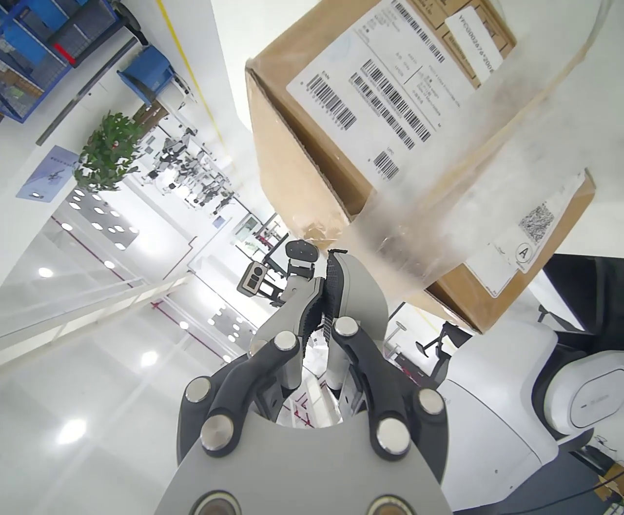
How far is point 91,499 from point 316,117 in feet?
12.705

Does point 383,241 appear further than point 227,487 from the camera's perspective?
Yes

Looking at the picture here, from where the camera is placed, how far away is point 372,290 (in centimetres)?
10.3

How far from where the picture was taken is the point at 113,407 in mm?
3042

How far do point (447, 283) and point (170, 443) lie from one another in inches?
171.69

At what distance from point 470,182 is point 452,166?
0.62 inches

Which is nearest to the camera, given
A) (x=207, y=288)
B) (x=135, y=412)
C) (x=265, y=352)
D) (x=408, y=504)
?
(x=408, y=504)

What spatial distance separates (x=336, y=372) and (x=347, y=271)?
0.134 feet

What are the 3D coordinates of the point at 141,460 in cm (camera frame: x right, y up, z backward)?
(-202.7, -240.8, -280.5)

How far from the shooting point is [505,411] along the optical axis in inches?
15.32

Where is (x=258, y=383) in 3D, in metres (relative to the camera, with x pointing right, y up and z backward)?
(-0.014, -0.036, -0.071)

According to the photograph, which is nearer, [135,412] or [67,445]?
[67,445]

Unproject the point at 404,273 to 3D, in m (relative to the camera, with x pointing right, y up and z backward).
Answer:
(0.068, -0.009, -0.166)

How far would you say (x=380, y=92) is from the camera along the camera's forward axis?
13.5 cm

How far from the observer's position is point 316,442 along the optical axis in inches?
2.23

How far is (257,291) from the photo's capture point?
17.63 inches

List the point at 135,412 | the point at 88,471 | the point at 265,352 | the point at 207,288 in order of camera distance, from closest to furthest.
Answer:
the point at 265,352
the point at 88,471
the point at 135,412
the point at 207,288

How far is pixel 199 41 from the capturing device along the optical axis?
75.28 inches

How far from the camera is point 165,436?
322.2 centimetres

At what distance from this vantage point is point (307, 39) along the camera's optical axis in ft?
0.407

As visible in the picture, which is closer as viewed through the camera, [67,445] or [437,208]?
[437,208]

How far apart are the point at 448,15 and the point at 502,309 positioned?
20.4 cm

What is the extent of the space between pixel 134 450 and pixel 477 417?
3.990 m
